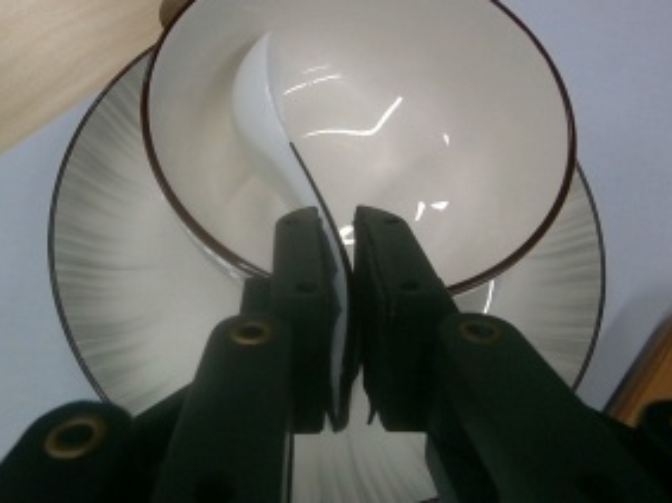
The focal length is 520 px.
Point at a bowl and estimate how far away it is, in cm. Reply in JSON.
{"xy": [421, 93], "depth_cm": 18.1}
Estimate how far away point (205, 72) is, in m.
0.156
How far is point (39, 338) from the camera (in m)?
0.173
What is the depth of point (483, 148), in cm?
17.2
